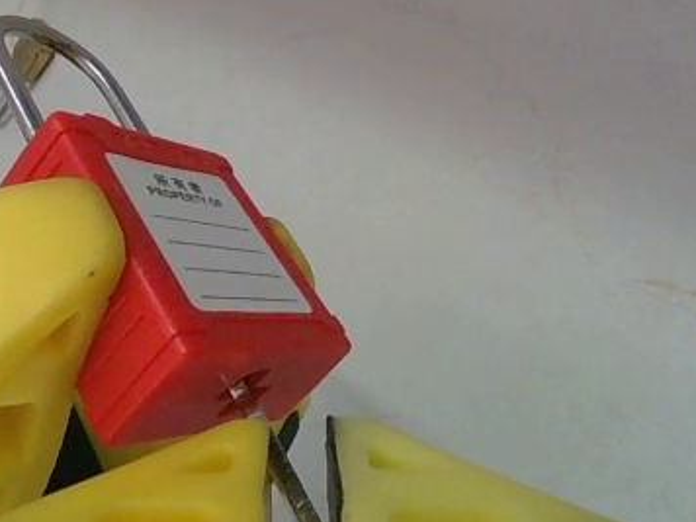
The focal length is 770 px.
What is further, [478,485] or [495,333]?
[495,333]

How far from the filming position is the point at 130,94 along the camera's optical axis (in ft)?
1.231

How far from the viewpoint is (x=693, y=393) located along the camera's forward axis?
0.200 m

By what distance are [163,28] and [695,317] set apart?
0.272 meters

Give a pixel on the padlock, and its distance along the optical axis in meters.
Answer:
(192, 282), 0.099 meters

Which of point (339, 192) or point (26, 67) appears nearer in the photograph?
point (339, 192)

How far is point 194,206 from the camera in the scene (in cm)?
11.5

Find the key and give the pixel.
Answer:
(300, 499)

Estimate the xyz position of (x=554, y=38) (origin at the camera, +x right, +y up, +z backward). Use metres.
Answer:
(0.062, 0.067, -0.230)

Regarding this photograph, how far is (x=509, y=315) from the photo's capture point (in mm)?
233

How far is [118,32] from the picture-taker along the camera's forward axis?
39.0cm

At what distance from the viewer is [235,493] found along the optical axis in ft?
0.240

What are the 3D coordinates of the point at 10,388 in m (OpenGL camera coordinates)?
(-0.041, -0.015, -0.092)

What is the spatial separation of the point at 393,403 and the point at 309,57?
0.135 metres

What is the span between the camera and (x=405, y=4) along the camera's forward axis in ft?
0.878

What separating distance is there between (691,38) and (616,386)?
0.094 m

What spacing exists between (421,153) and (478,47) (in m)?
0.039

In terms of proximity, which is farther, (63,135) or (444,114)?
(444,114)

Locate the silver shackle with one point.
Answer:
(63, 67)

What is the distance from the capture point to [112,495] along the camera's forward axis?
73 millimetres
